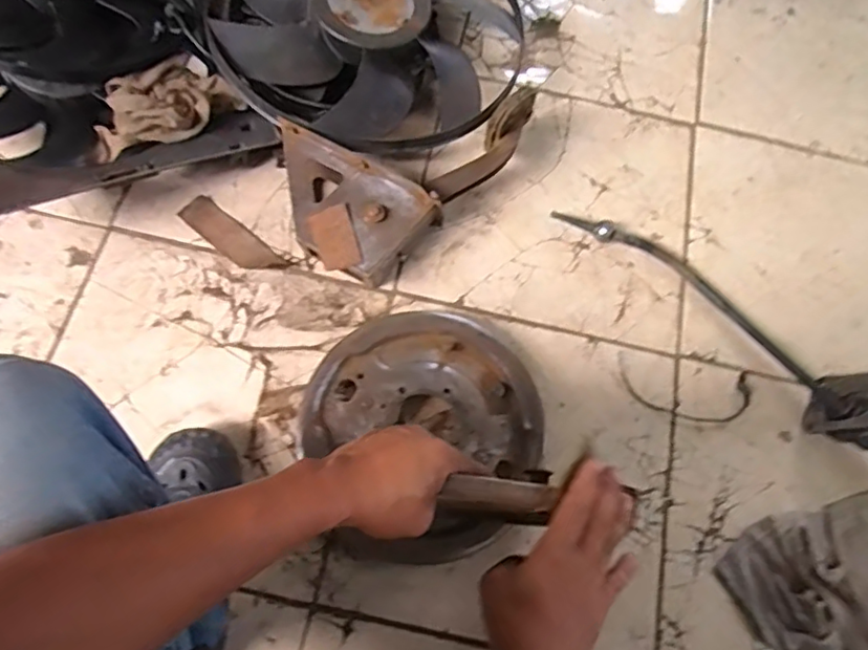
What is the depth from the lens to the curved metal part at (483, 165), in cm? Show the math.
Opposite edges: (537, 92), (437, 198)
Physical size across the line of sight ~ 20.3 cm
Apparent size = sqrt((537 - 437)**2 + (198 - 92)**2) = 146 px
Focal length ~ 610 px
Depth = focal length * physical size / apparent size = 610 * 20.3 / 146 = 84.8 cm
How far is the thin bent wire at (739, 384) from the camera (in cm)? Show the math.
Opposite edges: (619, 374), (751, 395)
Physical size across the line of sight ~ 18.6 cm
Apparent size = sqrt((751 - 619)**2 + (395 - 374)**2) = 134 px
Depth = focal length * physical size / apparent size = 610 * 18.6 / 134 = 84.7 cm
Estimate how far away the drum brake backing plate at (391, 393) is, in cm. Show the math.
Opposite edges: (421, 309), (421, 564)
Physical size across the line of sight ~ 32.7 cm
Apparent size = 564 - 309 = 255 px
Depth = focal length * physical size / apparent size = 610 * 32.7 / 255 = 78.2 cm
